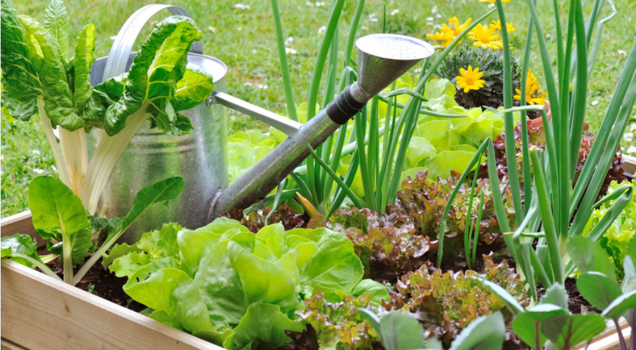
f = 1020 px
<question>Give me the depth of the chard leaf at [156, 78].</question>
<answer>4.2 feet</answer>
<question>Find the distance between the metal watering can at [212, 133] and the watering can spout at [324, 123].</question>
<answer>0.6 feet</answer>
<question>What is the distance between the white chard stem at [107, 160] and the chard leaf at [156, 78], measured point to point?</question>
<answer>0.5 feet</answer>
<question>How far off is the watering can spout from whoever took this picture?</question>
<answer>4.4 feet</answer>
<question>The metal watering can — depth?</question>
<answer>4.7 feet</answer>
